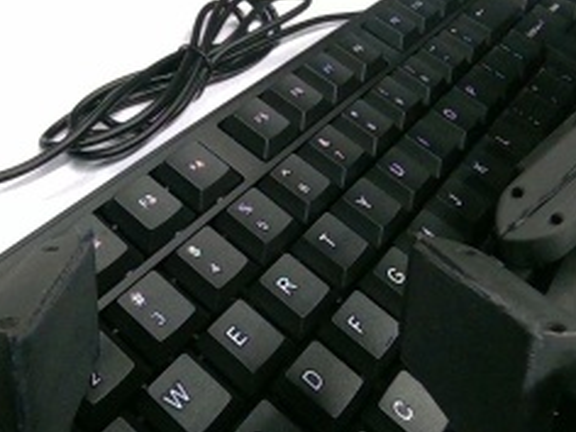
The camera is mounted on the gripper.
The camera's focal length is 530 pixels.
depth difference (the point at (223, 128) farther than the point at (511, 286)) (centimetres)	7.9
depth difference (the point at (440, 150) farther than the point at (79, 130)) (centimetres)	2.4
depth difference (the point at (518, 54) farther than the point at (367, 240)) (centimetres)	7.5
